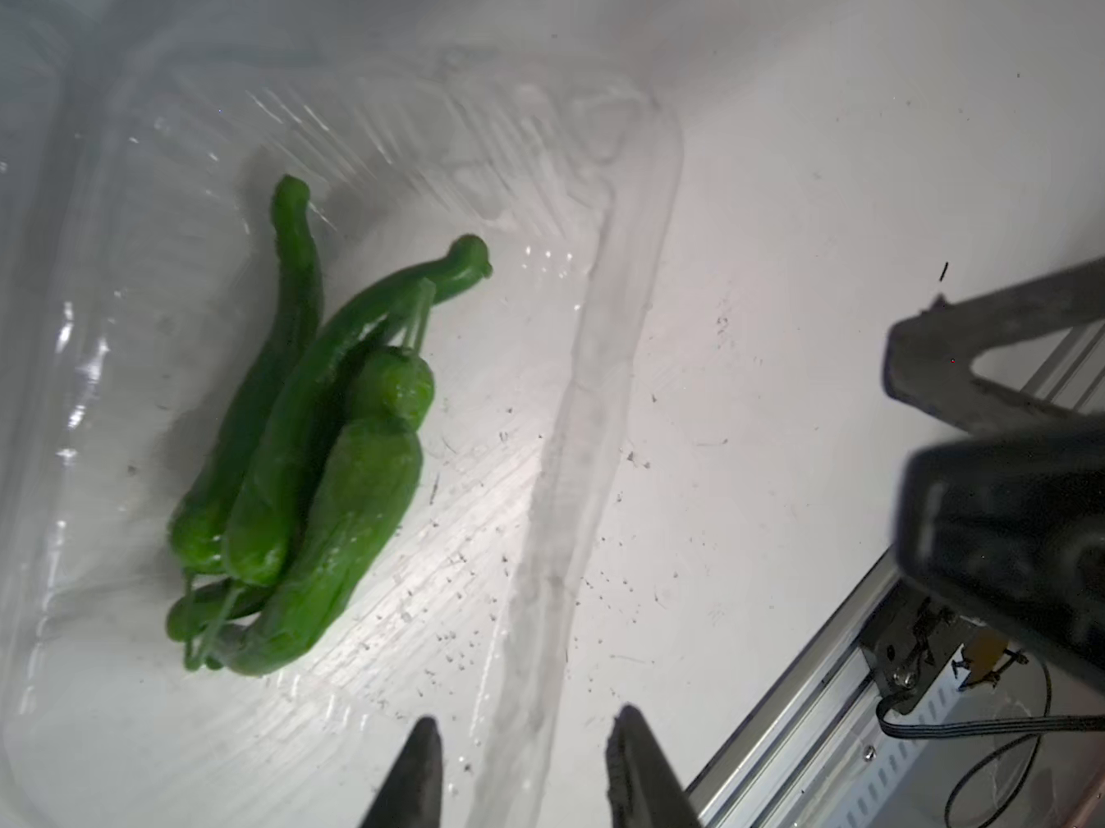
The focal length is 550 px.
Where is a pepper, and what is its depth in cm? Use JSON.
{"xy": [201, 514], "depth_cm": 14.4}
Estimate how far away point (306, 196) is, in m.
0.160
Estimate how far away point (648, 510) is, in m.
0.242
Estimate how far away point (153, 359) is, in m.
0.156
